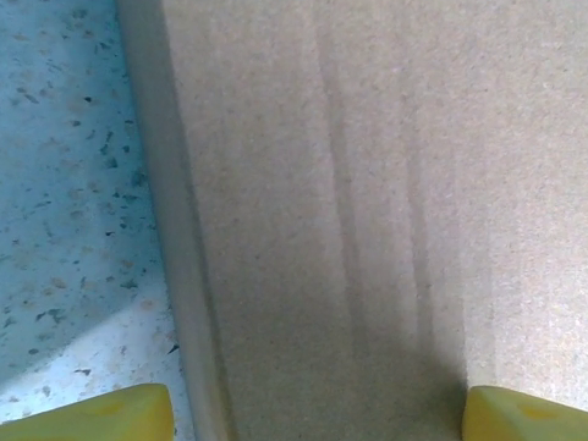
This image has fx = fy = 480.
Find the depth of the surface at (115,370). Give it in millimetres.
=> roughly 116mm
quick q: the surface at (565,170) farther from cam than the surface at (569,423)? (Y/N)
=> Y
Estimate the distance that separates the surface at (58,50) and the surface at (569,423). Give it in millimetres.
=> roughly 123mm
